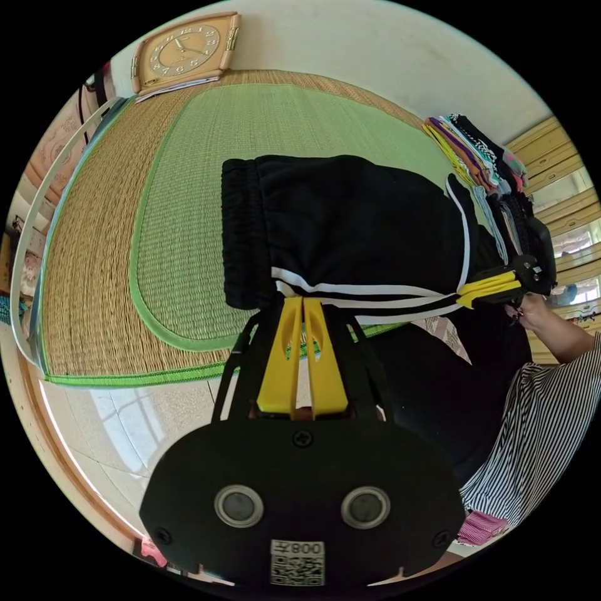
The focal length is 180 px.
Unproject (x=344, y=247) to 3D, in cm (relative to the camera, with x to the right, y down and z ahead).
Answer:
(5.8, -8.0, 23.0)

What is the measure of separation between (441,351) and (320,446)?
12.38 inches

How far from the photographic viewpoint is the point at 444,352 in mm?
247

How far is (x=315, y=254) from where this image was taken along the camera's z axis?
0.711 ft

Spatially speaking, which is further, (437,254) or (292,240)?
(437,254)

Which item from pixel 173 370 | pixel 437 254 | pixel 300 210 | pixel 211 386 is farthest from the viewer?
pixel 211 386

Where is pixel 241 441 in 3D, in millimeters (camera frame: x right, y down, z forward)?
(-20, 44, 45)

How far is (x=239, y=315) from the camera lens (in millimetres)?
199

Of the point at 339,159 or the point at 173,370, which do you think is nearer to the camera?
the point at 173,370

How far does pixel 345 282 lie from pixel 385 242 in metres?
0.10

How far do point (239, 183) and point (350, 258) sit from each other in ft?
0.60

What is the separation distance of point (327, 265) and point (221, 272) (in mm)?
134

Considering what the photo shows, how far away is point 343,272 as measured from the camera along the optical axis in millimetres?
226

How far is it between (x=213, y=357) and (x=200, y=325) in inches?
1.60

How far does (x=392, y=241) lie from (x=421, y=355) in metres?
0.19

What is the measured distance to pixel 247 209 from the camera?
19.8cm

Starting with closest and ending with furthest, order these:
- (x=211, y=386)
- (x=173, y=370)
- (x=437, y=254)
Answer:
1. (x=173, y=370)
2. (x=437, y=254)
3. (x=211, y=386)

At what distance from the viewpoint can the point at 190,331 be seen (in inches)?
7.11

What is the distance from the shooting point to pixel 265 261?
201mm

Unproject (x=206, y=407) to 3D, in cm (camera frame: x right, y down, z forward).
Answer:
(-43.8, 45.9, 65.2)

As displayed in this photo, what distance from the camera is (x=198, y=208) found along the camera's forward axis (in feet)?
0.66

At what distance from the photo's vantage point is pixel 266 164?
0.667ft
